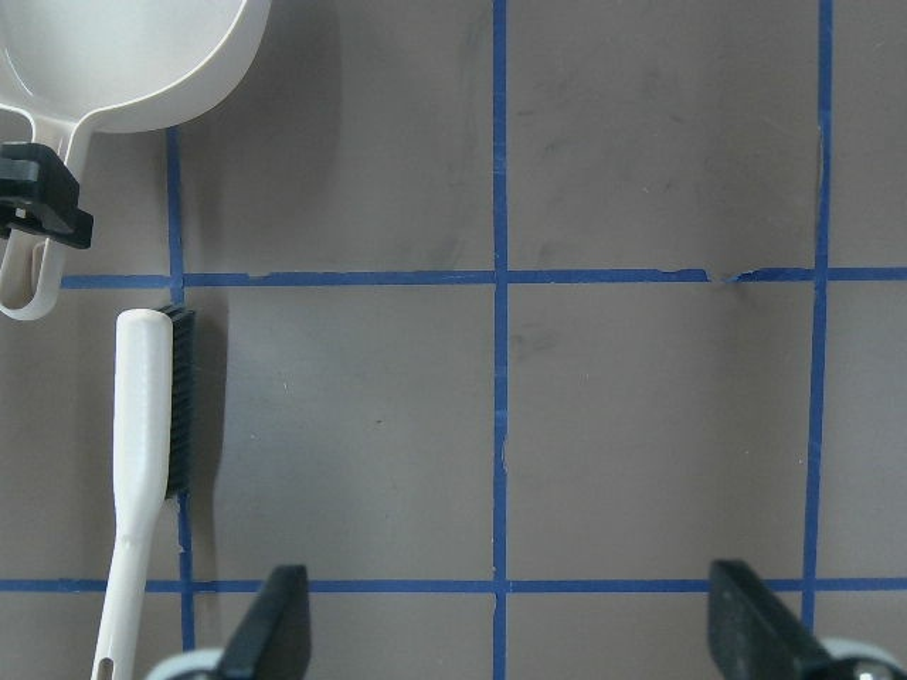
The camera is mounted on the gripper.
how far left or right do the fingers have to go to be in line with the white brush handle @ column 143, row 381
Roughly is fine. Reply in plain English.
=> The left/right gap between the gripper fingers and the white brush handle @ column 143, row 381 measures 23 cm to the left.
find the forward offset of the white brush handle @ column 143, row 381 from the fingertips along the gripper's axis
Roughly is fine. Reply in plain English.
=> The approach depth from the fingertips to the white brush handle @ column 143, row 381 is about 29 cm.
